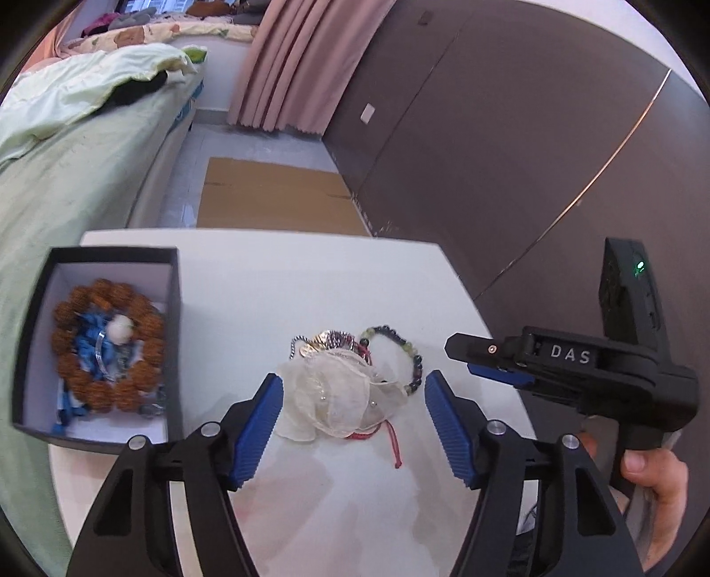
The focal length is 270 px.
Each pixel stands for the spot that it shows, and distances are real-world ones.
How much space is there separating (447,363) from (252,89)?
1549 millimetres

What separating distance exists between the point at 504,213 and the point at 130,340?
0.768 meters

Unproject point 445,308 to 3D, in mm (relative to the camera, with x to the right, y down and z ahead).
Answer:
(106, 5, 307)

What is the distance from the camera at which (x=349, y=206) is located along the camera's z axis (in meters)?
1.184

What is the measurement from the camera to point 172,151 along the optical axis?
0.633m

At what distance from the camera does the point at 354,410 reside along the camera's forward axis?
174 millimetres

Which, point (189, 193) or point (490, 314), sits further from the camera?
point (189, 193)

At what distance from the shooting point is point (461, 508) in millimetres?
170

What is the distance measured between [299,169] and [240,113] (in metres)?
0.545

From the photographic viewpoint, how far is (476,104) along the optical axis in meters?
0.614

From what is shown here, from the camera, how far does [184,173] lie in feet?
2.904

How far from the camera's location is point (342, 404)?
0.172 metres

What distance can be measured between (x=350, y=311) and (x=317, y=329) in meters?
0.039

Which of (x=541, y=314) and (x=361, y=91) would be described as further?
(x=361, y=91)

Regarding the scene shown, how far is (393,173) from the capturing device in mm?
981

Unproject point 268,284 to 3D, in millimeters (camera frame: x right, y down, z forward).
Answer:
(-74, -17, 226)

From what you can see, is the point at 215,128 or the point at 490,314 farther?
the point at 215,128
